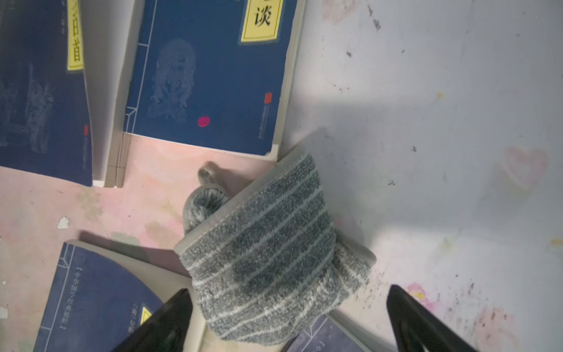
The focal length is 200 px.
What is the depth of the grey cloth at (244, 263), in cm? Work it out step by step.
Real size ≈ 9.7 cm
Edge pixels: (196, 293), (328, 211)
Size in pixels = √((328 − 196)² + (293 − 211)²) = 155 px
Depth = focal length × real size / size in pixels = 200 × 9.7 / 155 = 12.5 cm
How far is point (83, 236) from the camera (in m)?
0.174
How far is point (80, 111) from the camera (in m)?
0.152
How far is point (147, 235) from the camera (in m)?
0.171
